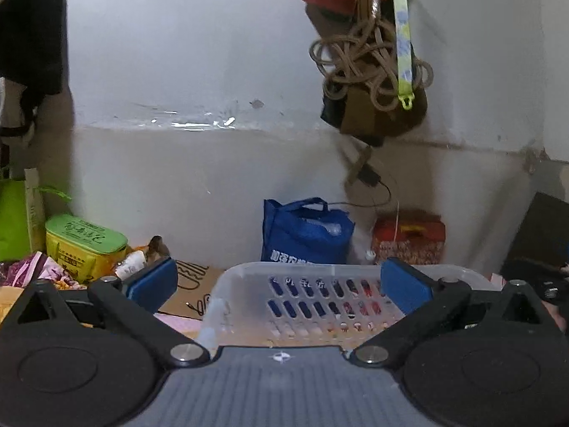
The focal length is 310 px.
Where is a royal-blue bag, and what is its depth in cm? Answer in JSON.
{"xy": [305, 233], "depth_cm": 83.4}
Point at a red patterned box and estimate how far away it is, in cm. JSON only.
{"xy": [407, 236], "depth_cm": 96.1}
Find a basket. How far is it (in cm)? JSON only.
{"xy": [345, 270], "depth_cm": 31.0}
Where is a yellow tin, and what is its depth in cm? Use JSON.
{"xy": [82, 245], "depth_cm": 78.7}
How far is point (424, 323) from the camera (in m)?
0.070
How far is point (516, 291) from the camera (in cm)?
7.8
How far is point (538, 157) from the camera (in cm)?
97.3
